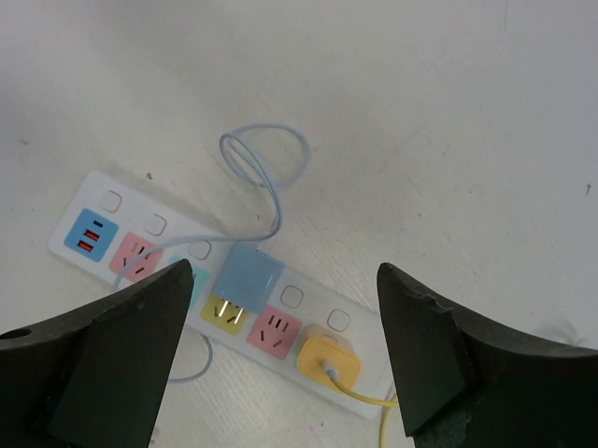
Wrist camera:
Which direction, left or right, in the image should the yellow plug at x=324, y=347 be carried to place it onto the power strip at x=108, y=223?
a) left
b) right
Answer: a)
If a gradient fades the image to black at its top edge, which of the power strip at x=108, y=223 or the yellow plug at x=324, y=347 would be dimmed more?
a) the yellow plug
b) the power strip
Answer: b)
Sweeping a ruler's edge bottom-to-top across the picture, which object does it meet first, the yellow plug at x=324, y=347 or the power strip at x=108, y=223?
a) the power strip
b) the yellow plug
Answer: b)
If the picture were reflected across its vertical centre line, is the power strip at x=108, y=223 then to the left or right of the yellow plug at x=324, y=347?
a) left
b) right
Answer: b)
